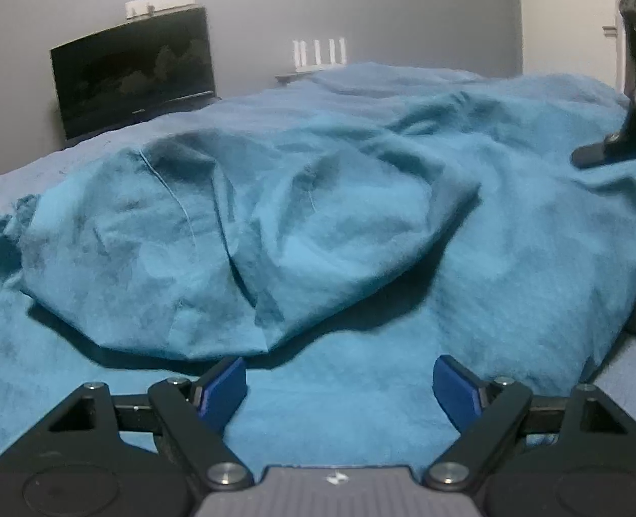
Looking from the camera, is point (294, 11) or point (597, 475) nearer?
point (597, 475)

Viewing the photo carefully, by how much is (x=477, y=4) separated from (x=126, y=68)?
6.972 ft

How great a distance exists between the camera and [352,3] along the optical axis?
1739 mm

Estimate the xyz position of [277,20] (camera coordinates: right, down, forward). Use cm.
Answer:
(-22.4, -121.4, 167.7)

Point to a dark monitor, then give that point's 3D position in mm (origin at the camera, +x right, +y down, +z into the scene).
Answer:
(135,72), at (-844, -857, 1465)

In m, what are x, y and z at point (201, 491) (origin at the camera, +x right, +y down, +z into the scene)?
(-0.023, 0.043, 0.060)

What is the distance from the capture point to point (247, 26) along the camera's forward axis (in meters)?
1.646

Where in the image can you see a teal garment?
(308,219)

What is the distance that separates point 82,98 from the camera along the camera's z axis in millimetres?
1420

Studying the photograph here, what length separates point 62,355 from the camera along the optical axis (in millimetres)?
173

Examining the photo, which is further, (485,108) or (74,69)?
(74,69)

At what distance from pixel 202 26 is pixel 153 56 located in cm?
26.5

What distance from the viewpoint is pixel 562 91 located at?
0.469 metres

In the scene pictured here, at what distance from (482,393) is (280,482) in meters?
0.066

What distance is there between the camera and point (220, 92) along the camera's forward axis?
174.4 cm

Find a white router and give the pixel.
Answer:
(317, 67)

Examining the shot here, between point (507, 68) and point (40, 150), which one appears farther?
point (507, 68)

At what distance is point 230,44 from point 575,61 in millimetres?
2139

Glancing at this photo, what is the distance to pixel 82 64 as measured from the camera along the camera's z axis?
134.7 cm

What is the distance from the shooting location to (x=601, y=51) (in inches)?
63.97
